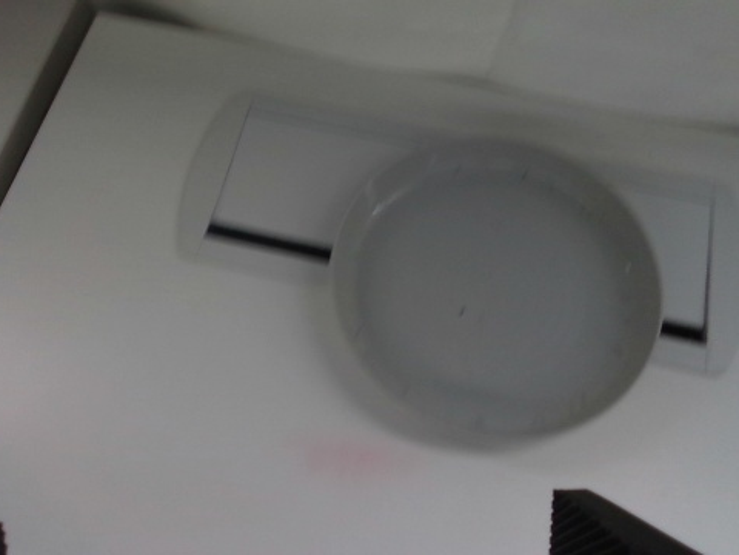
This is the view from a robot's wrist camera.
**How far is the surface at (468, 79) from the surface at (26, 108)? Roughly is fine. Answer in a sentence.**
My estimate is 323 mm.

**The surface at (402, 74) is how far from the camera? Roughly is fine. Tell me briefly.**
495 mm, roughly.

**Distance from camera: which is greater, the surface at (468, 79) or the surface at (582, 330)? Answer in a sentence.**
My answer is the surface at (468, 79).

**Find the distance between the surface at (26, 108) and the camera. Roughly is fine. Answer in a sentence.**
It's about 505 mm away.

